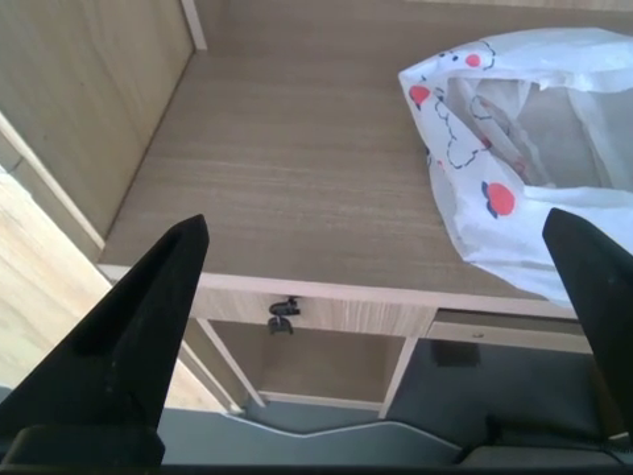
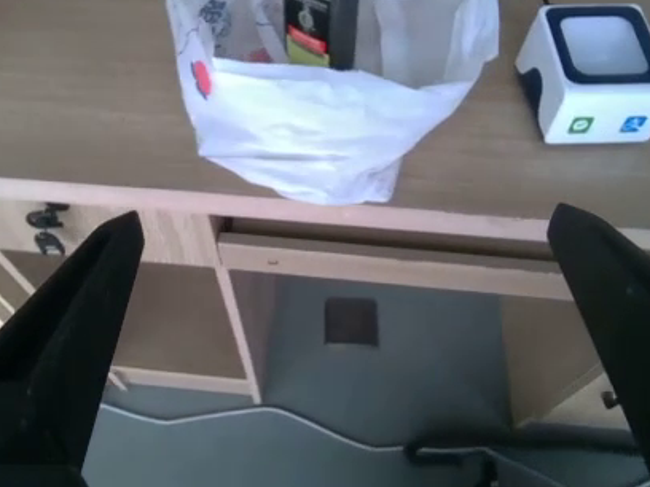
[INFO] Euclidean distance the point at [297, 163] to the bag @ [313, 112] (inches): 1.6
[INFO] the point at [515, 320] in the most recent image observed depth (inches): 41.5
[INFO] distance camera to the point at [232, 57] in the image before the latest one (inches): 21.8
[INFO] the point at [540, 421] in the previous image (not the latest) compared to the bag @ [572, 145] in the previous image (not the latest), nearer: bag @ [572, 145] in the previous image (not the latest)
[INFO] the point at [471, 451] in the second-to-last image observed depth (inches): 36.6
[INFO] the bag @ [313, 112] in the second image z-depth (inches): 14.3
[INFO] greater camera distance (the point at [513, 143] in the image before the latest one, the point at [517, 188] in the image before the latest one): point at [513, 143] in the image before the latest one
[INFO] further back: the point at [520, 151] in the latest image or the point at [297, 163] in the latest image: point at [520, 151] in the latest image
